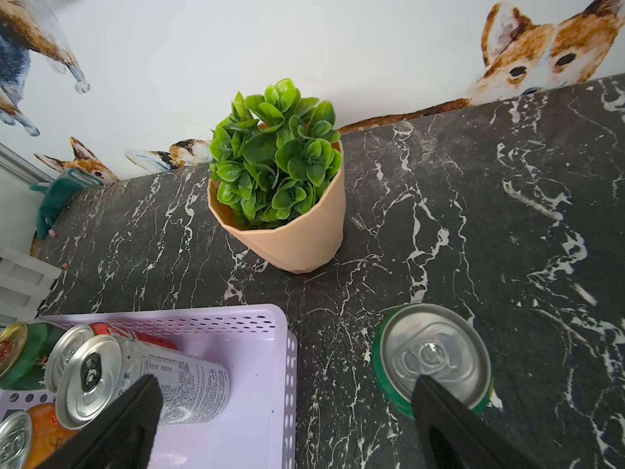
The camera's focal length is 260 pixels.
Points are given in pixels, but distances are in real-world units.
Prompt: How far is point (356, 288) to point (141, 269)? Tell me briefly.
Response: ~34.4 cm

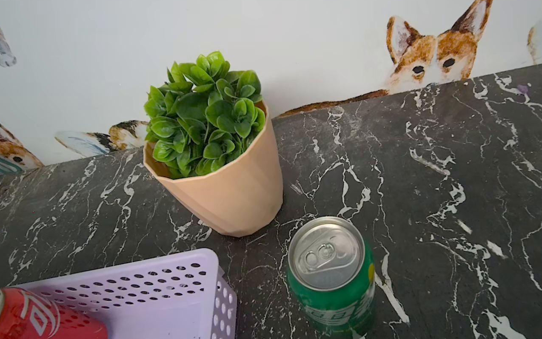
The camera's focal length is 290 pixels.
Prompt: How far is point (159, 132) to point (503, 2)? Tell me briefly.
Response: ~48.0 cm

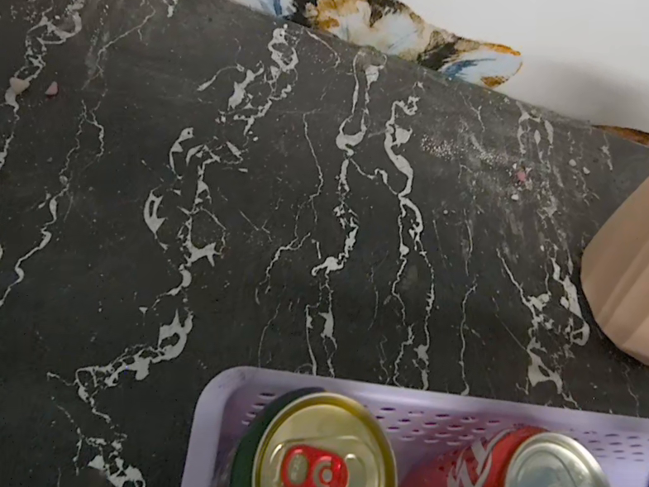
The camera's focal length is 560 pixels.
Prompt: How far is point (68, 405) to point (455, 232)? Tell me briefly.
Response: ~26.6 cm

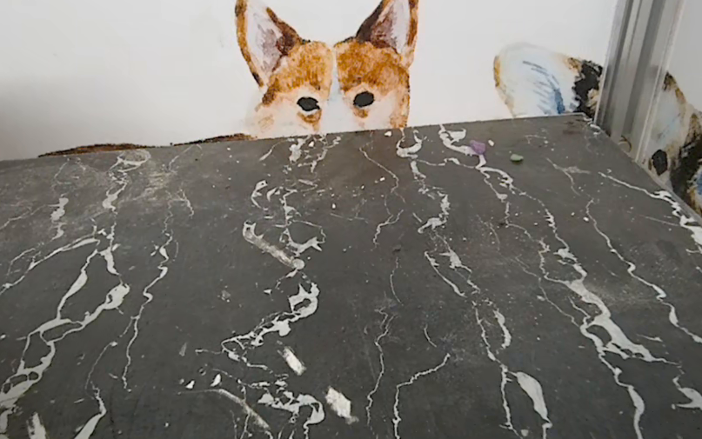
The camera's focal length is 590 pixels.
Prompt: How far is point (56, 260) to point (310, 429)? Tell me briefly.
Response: ~20.5 cm

